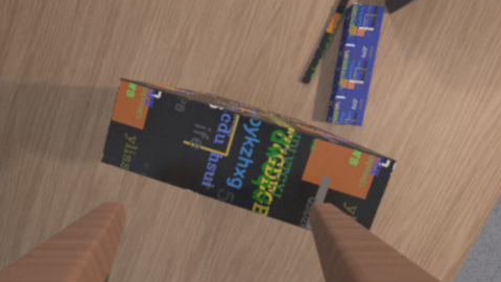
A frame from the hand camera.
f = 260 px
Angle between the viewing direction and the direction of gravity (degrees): 9
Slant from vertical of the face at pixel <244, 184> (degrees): 90
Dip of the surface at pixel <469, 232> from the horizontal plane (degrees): 0
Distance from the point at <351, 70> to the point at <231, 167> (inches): 10.5
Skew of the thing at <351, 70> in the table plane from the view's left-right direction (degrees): 82
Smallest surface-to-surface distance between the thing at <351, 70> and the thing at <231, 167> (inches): 1.4
